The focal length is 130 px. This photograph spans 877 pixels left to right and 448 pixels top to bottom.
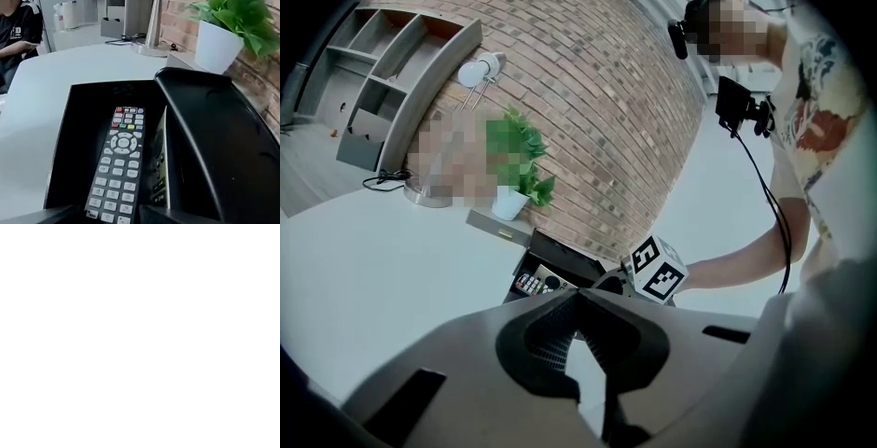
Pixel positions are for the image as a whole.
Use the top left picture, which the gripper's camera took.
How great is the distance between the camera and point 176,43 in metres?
0.558

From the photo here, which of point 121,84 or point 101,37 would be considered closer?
point 121,84

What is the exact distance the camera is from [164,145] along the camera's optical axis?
5.15 inches

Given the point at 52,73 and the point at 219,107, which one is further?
the point at 52,73

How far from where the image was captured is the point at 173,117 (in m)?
0.143

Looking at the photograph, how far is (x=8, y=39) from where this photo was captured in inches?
25.31

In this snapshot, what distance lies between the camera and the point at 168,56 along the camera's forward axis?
36.7 cm

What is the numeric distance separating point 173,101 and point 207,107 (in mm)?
42

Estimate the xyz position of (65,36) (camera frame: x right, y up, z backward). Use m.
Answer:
(-0.424, 0.488, -0.703)

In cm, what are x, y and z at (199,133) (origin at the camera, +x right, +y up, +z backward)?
(5.5, -1.8, -12.1)

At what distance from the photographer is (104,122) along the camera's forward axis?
0.651 feet

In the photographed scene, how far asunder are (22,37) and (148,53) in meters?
0.941

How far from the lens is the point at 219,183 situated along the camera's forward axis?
87 mm

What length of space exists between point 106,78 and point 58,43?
1.801 feet

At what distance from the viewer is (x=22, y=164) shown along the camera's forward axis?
4.76 inches

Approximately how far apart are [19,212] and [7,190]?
37mm

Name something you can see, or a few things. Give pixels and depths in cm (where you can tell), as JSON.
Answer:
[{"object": "open glossy black case", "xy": [66, 139], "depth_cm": 11.7}, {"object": "slim black remote control", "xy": [117, 173]}]

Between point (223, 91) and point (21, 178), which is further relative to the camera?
point (223, 91)
